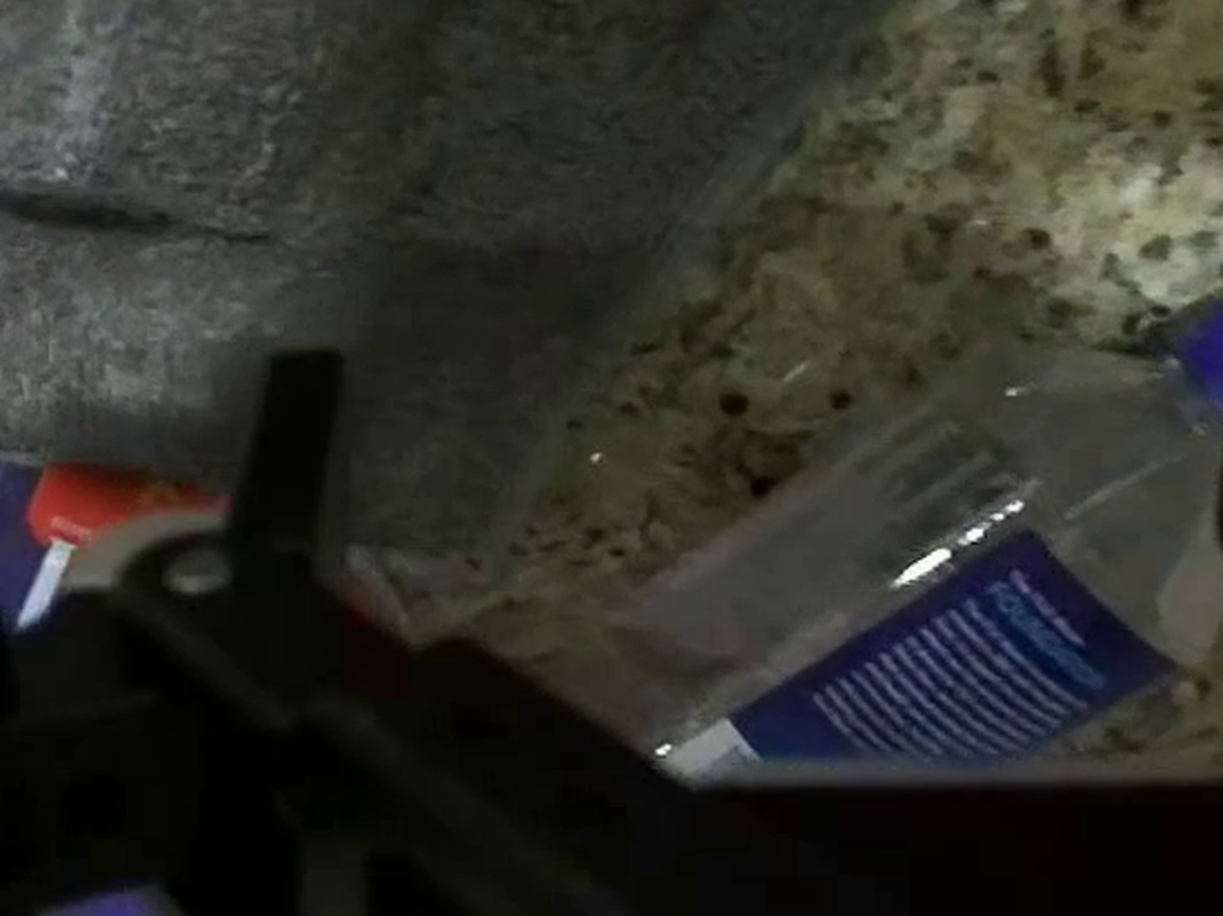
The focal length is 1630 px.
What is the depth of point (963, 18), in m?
0.31
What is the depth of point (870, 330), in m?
0.35
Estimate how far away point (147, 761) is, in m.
0.11
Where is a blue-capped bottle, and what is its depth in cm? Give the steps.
Pixel: (972, 583)
Endpoints: (888, 415), (1086, 723)
Span in the image = √((1086 - 888)² + (723 - 415)²) = 366 px
Real span ≈ 7.1 cm
Distance from the camera = focal length × real span / span in the image = 1630 × 7.1 / 366 = 31.6 cm
